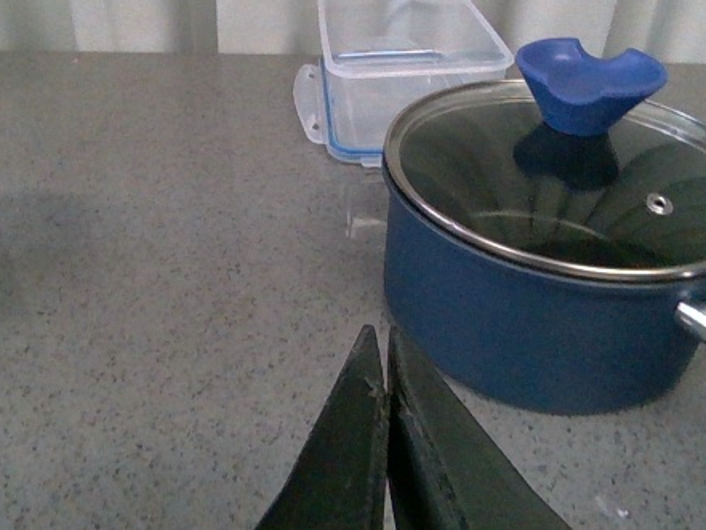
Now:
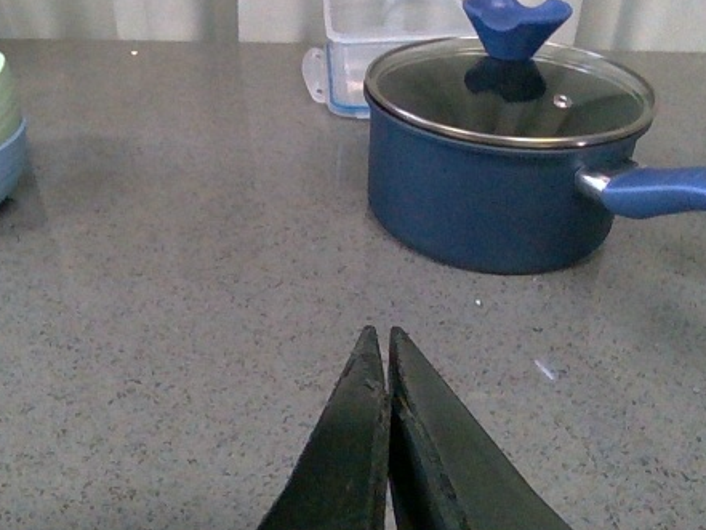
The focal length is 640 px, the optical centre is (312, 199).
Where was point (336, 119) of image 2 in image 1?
[337, 165]
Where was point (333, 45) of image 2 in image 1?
[333, 76]
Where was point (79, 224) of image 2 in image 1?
[16, 336]
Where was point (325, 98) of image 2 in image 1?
[323, 137]
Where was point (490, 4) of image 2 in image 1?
[552, 56]
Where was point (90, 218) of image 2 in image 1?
[31, 325]
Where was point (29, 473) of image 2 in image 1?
out of view
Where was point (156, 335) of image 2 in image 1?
out of view
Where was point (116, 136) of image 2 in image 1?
[70, 192]
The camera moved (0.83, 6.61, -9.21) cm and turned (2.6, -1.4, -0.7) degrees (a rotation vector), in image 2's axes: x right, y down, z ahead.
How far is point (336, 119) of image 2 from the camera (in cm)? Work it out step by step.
Match in image 1: (337, 165)
Lens distortion: small
Without the rotation = (337, 165) rotated by (-2.6, 1.4, 0.7) degrees = (353, 194)
Shift in y = 194 - 119 = 75 px
Pixels from centre = 194 - 199 = -5 px
Depth = (focal length * move down - pixels from centre * move ahead) / shift = (640 * 6.61 - (-5) * (-9.21)) / 75 = (4230.4 - 46.05) / 75 = 4184.35 / 75 = 55.8 cm
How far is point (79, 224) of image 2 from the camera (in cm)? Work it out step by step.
Match in image 1: (16, 336)
Lens distortion: small
Without the rotation = (16, 336) rotated by (-2.6, 1.4, 0.7) degrees = (30, 361)
Shift in y = 361 - 224 = 137 px
Pixels from centre = 361 - 199 = 162 px
Depth = (focal length * move down - pixels from centre * move ahead) / shift = (640 * 6.61 - 162 * (-9.21)) / 137 = (4230.4 - (-1492.02)) / 137 = 5722.42 / 137 = 41.8 cm
